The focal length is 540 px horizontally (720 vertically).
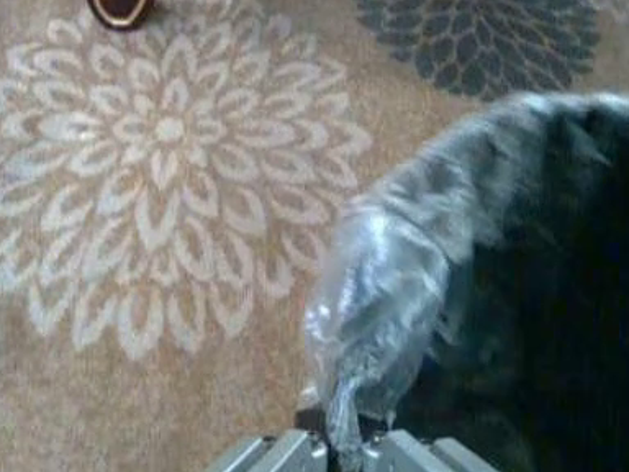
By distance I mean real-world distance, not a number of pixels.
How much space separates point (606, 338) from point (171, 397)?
33.1 cm

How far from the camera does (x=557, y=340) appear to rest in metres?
0.248

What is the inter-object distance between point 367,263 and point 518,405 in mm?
109

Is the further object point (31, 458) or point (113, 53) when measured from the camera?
point (113, 53)

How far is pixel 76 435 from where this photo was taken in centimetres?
42.2

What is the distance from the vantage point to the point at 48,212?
529mm

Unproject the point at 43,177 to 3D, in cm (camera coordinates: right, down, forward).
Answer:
(-28.1, -4.5, 54.9)

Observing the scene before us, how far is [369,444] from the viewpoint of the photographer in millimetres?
158

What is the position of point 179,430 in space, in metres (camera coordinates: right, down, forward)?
(-0.111, 0.119, 0.432)

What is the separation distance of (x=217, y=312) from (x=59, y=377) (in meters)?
0.138

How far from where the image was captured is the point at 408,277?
0.615ft

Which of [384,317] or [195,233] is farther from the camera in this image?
[195,233]

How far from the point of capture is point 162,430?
0.431m

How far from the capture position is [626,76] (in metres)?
0.730

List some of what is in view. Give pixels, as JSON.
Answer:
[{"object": "clear crinkly liner", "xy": [379, 294]}]

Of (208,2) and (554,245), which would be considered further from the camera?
(208,2)

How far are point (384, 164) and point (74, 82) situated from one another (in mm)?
368

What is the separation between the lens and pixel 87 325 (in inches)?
18.55
